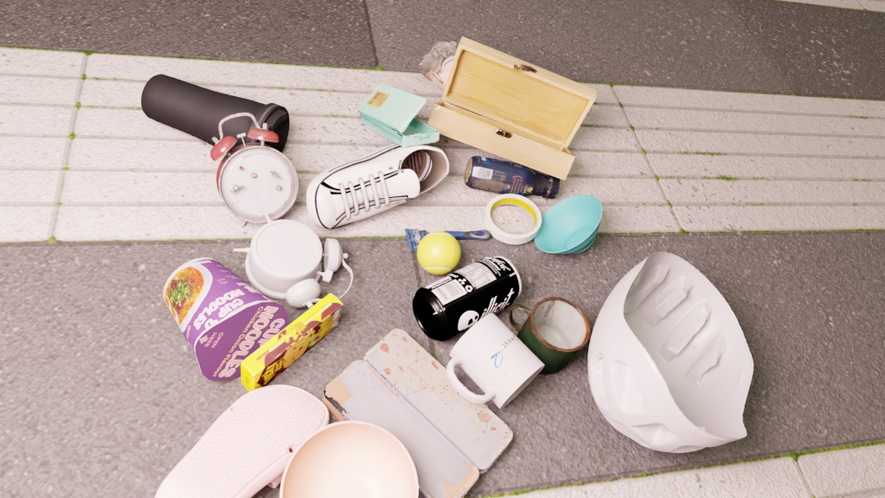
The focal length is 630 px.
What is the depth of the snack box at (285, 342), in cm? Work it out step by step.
Opposite edges: (241, 383), (342, 302)
True size ≈ 16.4 cm
Apparent size = sqrt((342 - 241)^2 + (383 - 302)^2) = 129 px
Depth = focal length * true size / apparent size = 630 * 16.4 / 129 = 80.1 cm
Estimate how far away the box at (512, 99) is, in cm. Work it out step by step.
Opposite edges: (432, 77), (575, 134)
True size ≈ 26.7 cm
Apparent size = sqrt((575 - 432)^2 + (134 - 77)^2) = 154 px
Depth = focal length * true size / apparent size = 630 * 26.7 / 154 = 109.2 cm
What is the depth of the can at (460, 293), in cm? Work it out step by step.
Opposite edges: (416, 321), (517, 270)
True size ≈ 16.1 cm
Apparent size = sqrt((517 - 416)^2 + (321 - 270)^2) = 113 px
Depth = focal length * true size / apparent size = 630 * 16.1 / 113 = 89.8 cm
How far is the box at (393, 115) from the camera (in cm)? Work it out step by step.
Opposite edges: (368, 98), (439, 138)
True size ≈ 13.4 cm
Apparent size = sqrt((439 - 368)^2 + (138 - 98)^2) = 81 px
Depth = focal length * true size / apparent size = 630 * 13.4 / 81 = 104.2 cm
